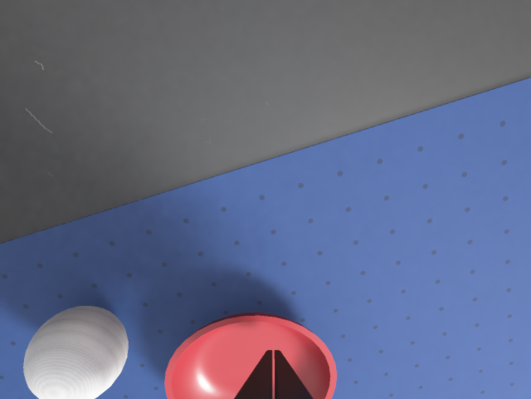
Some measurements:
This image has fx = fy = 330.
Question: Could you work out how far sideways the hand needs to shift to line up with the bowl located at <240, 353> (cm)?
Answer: Left: 1.6 cm.

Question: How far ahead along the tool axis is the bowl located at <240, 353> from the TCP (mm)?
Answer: 10 mm.

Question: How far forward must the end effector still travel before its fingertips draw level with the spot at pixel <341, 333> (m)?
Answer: 0.018 m.

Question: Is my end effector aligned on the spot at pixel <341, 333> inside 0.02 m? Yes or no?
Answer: No.

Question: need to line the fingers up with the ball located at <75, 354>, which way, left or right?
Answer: Left.

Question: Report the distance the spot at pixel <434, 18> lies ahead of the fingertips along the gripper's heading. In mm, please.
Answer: 20 mm.

